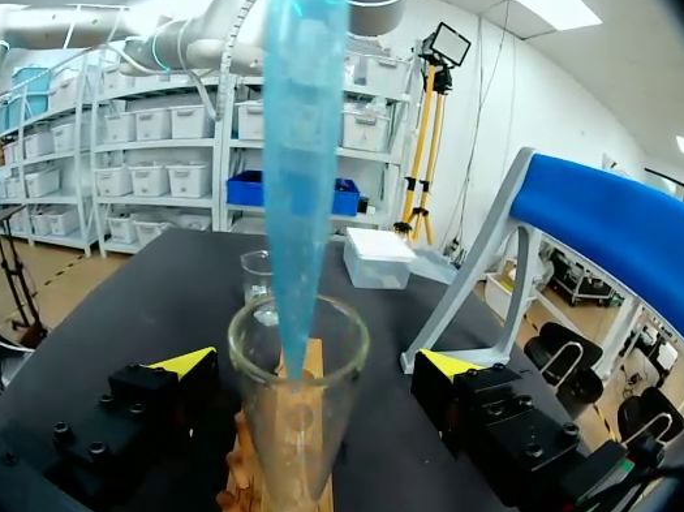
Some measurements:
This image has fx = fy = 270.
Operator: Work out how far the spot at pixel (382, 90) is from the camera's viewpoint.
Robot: The camera is 149.4 cm from the spot at pixel (382, 90).
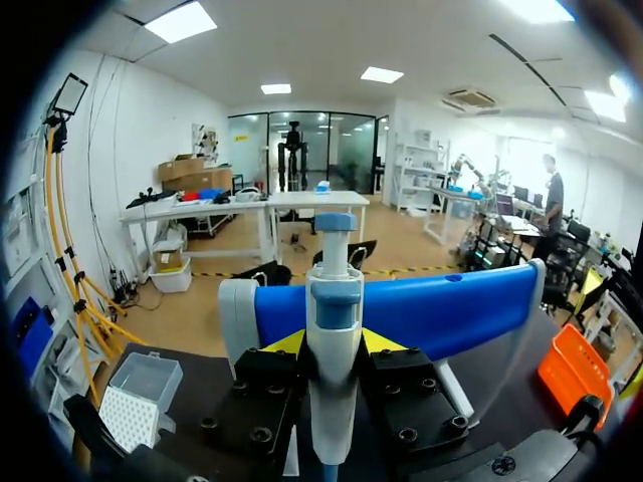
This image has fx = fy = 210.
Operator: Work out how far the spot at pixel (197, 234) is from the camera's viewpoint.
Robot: The camera is 277.6 cm from the spot at pixel (197, 234).
